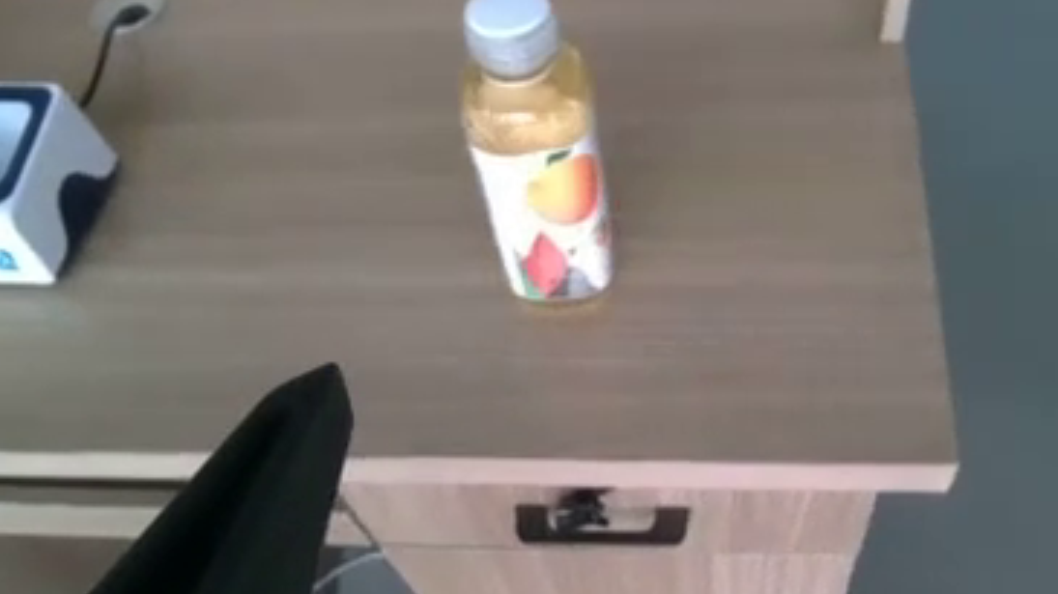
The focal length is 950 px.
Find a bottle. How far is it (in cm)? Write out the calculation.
Location: (531, 128)
Opposite edges: (471, 152), (594, 133)
Size in pixels = √((594 − 471)² + (152 − 133)²) = 124 px
Physical size ≈ 6.0 cm
Distance from the camera = focal length × physical size ÷ size in pixels = 950 × 6.0 ÷ 124 = 46.0 cm
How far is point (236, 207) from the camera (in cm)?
62.2
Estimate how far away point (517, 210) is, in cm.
48.2
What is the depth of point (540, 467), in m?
0.518
